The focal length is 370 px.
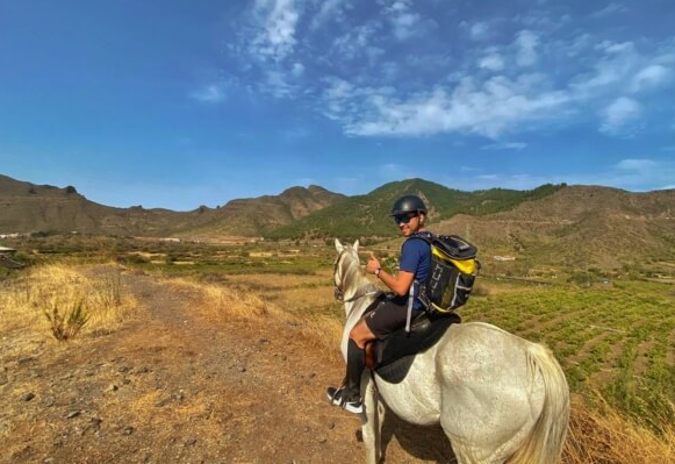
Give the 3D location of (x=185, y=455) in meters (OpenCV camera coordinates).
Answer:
(-1.60, 2.38, 4.18)

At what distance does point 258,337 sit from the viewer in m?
8.50

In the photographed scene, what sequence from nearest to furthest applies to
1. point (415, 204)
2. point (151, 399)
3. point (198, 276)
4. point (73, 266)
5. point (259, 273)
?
point (415, 204)
point (151, 399)
point (73, 266)
point (198, 276)
point (259, 273)

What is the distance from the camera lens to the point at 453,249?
2976mm

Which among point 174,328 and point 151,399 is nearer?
point 151,399

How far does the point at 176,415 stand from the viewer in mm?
4970

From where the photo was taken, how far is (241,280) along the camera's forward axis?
1725 inches

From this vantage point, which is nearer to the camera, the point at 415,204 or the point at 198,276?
the point at 415,204

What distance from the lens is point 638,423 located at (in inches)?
167

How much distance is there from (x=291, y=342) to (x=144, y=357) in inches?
108

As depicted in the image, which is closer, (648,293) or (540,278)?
(648,293)

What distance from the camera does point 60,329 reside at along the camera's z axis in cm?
786

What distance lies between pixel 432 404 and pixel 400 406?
0.33 metres

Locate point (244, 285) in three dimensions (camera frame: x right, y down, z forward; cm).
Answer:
(-936, 550, 3910)

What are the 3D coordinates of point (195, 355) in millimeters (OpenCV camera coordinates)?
(-2630, 2318, 7288)

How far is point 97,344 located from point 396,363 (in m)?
6.94

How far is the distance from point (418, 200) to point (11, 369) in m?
6.96

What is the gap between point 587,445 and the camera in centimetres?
377

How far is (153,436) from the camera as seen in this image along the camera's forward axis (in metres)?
4.48

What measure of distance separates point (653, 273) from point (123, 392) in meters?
94.7

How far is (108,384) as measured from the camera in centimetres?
576

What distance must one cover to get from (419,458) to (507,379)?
7.39 ft

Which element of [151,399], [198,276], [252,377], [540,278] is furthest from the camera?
[540,278]
